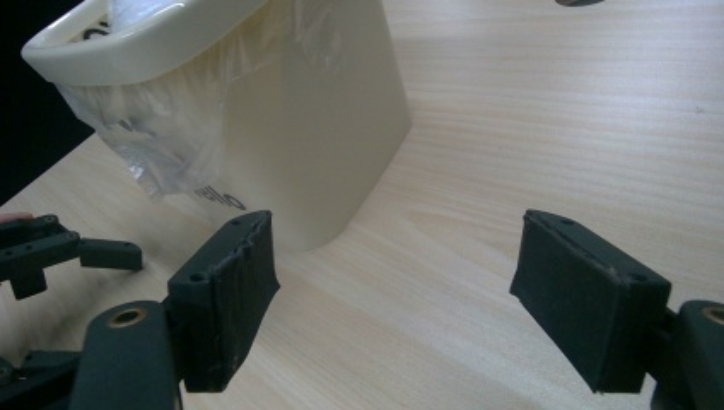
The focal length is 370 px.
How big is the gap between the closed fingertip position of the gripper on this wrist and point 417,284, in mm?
92

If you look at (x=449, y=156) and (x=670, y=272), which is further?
(x=449, y=156)

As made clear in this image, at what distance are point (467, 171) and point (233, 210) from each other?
149 millimetres

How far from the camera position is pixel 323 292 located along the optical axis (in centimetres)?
21.3

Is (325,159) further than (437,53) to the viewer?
No

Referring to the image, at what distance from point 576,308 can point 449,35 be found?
0.328m

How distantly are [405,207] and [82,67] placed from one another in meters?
0.174

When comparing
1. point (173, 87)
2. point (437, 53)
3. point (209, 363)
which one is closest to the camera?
point (209, 363)

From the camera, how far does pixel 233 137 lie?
167 mm

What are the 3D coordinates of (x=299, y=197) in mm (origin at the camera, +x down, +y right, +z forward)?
(-4, -34, 205)

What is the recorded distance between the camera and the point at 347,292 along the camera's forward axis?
0.207 m

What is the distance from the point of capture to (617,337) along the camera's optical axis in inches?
2.66

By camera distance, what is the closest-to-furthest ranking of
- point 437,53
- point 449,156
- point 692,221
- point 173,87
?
point 173,87
point 692,221
point 449,156
point 437,53

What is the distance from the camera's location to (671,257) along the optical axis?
16.0 centimetres

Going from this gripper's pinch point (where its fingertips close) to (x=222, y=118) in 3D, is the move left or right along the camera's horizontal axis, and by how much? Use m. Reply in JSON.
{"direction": "left", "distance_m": 0.068}

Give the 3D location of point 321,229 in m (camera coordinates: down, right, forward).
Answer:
(0.015, -0.024, 0.226)

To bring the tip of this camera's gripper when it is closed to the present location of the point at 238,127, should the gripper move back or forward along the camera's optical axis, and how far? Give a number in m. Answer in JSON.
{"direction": "forward", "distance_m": 0.052}

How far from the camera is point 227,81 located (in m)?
0.150

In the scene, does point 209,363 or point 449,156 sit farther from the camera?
point 449,156

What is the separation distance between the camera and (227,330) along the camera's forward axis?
71 millimetres

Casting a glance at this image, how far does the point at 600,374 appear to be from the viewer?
0.071 m

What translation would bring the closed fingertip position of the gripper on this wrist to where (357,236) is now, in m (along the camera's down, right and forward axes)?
(0.013, -0.011, 0.118)

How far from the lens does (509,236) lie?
0.194 m

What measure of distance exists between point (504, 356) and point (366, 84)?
160mm

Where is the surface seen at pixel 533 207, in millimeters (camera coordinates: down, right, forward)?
(1, 93, 200)

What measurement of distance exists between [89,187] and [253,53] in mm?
372
